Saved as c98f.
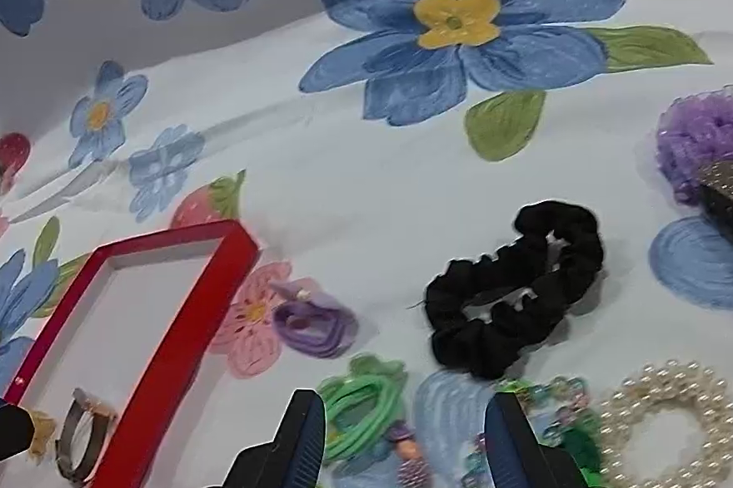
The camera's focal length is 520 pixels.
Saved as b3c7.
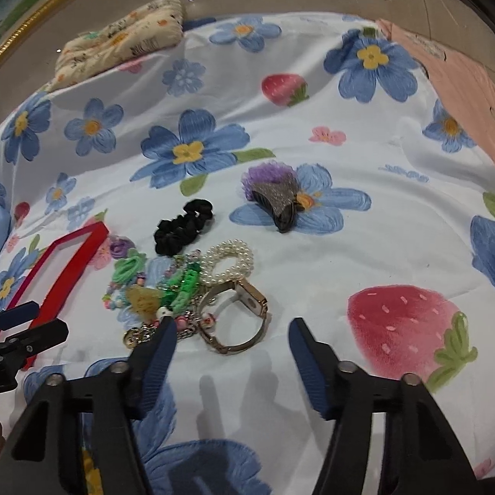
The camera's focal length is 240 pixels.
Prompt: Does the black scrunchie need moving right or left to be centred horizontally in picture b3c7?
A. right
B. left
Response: A. right

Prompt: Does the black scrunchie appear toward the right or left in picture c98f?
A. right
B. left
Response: A. right

